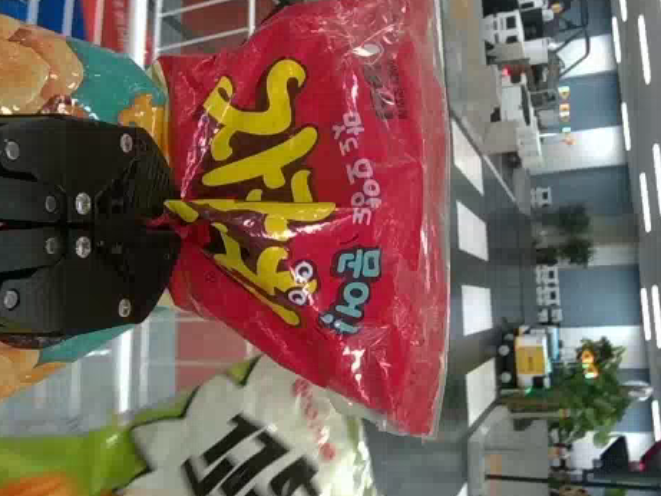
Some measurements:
Depth comparison between pixel (46,189) and pixel (237,406): which is farther?
Options: pixel (237,406) | pixel (46,189)
pixel (237,406)
Does the camera see pixel (459,386) from a shorter distance than pixel (174,475)?
Options: No | Yes
No
Depth of pixel (159,220) from the viewer?
Options: 463 mm | 167 mm | 278 mm
167 mm
How far off is pixel (224,386) from whoever took this picture?
Options: 205 mm | 313 mm
313 mm
How far from the camera would you say pixel (297,416) is?
Options: 148 mm | 306 mm
306 mm
How far is pixel (224,386) away from pixel (459,386)?
Options: 2466 mm | 5190 mm
5190 mm
